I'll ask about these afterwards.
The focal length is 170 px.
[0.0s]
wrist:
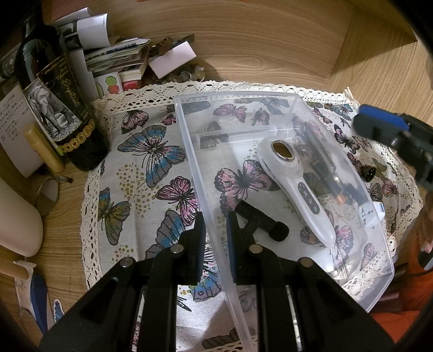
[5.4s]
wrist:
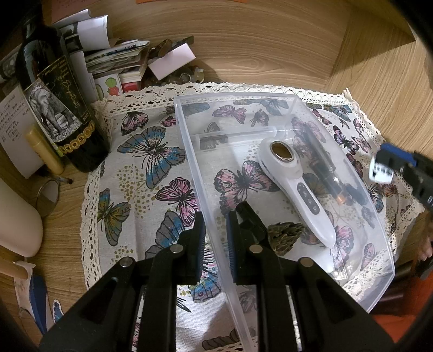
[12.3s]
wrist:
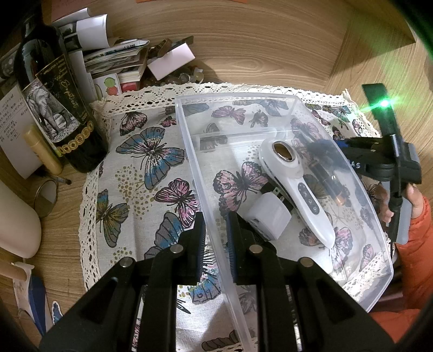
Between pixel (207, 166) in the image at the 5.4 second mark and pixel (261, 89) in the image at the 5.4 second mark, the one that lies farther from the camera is pixel (261, 89) in the image at the 5.4 second mark.
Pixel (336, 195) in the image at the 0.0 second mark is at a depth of 19.5 centimeters.
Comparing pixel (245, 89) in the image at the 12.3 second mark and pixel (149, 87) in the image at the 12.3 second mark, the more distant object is pixel (245, 89) in the image at the 12.3 second mark.
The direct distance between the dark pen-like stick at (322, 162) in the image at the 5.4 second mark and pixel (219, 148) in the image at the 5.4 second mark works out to 14.0 centimeters.
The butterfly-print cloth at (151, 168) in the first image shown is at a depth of 19.3 centimeters.
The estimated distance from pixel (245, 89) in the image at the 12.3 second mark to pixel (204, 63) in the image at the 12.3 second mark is 11.0 centimeters.
